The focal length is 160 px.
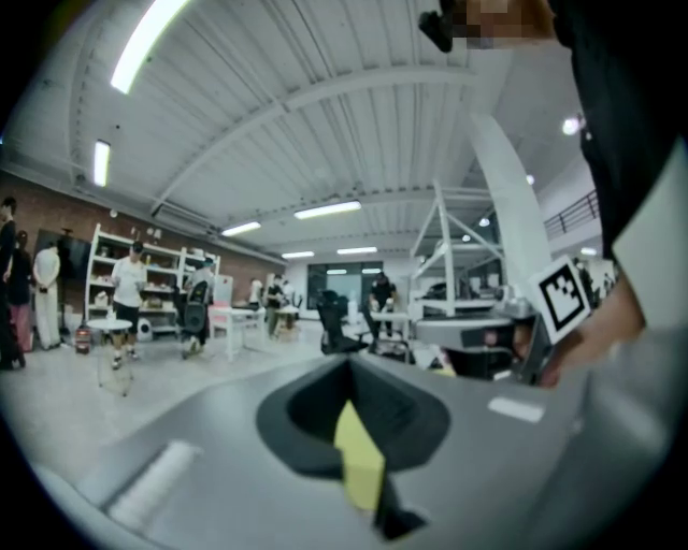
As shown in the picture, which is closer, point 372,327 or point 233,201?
point 372,327

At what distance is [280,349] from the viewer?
287.9cm

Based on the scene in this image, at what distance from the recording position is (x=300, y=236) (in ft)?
16.246

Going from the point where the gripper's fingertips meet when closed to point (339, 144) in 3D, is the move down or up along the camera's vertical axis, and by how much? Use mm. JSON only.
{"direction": "up", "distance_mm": 1721}

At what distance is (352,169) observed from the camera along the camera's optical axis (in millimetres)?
2181

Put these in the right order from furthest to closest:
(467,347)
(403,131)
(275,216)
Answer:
1. (275,216)
2. (403,131)
3. (467,347)

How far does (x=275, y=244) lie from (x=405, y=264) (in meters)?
4.795

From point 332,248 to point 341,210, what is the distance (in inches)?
100.82

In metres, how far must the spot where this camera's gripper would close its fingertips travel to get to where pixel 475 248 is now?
1.364

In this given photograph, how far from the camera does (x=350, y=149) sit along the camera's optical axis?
181.9 centimetres

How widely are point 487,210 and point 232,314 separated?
333.8 centimetres

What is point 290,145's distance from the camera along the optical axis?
169.3 centimetres

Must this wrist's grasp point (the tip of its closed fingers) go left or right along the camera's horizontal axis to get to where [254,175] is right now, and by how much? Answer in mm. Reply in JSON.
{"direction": "left", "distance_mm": 1492}

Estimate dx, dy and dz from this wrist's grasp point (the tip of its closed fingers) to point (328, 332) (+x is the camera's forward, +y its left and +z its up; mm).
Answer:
(1804, 232, -652)

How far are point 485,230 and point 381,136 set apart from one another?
14.717 ft

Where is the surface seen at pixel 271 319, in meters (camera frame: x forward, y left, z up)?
(3.608, 1.806, -1.070)

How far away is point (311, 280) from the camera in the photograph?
5.851 m

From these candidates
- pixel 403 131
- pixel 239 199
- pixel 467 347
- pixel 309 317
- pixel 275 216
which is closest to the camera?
pixel 467 347

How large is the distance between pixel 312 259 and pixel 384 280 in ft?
10.670

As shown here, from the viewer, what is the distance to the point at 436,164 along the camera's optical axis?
1.919m

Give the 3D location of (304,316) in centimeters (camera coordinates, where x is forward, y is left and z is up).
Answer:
(571.6, 153.4, -151.2)

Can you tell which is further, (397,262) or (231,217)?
(397,262)

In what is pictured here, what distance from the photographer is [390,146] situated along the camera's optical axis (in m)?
1.723

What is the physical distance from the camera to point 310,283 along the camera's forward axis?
5843 mm

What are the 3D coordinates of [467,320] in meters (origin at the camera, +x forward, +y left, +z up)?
(0.153, -0.134, -0.051)

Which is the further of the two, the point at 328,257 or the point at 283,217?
the point at 328,257

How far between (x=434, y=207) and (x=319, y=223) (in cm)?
325.8
